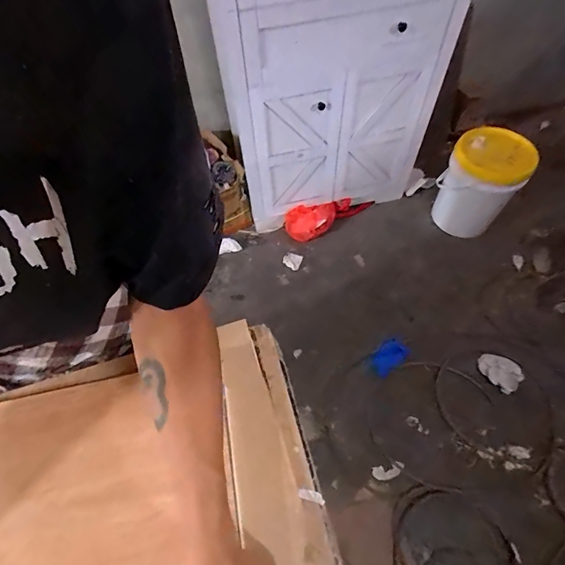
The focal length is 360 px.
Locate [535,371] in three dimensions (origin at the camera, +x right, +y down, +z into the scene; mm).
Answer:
(921, 325, 1301)

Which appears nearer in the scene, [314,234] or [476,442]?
[476,442]

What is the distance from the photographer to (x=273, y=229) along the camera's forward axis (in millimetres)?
1650

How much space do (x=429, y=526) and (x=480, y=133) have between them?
130.5cm

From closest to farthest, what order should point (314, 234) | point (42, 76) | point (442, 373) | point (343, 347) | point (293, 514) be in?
1. point (42, 76)
2. point (293, 514)
3. point (442, 373)
4. point (343, 347)
5. point (314, 234)

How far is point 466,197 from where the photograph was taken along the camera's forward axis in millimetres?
1392

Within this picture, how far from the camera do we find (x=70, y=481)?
1.318 ft

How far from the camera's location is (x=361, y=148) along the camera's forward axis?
1.38m

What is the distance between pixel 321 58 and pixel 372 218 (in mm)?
802

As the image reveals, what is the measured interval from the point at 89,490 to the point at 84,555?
2.32 inches

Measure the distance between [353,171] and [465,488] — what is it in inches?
46.67

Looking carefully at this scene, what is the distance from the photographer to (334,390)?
52.77 inches

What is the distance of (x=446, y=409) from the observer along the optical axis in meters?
1.23

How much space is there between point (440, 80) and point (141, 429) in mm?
1296

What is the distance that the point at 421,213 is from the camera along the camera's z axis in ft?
5.59

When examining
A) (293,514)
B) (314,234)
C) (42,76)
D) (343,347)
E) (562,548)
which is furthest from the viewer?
(314,234)

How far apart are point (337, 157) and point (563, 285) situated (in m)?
0.95

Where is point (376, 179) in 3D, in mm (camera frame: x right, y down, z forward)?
(395, -432, 1502)

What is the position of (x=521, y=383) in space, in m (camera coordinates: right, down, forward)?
(0.821, 0.349, 1.230)

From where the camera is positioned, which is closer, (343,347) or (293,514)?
(293,514)

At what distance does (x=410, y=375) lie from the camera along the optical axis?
131.3 cm

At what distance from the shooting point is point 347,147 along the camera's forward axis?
1366 millimetres

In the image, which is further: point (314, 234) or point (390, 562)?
point (314, 234)
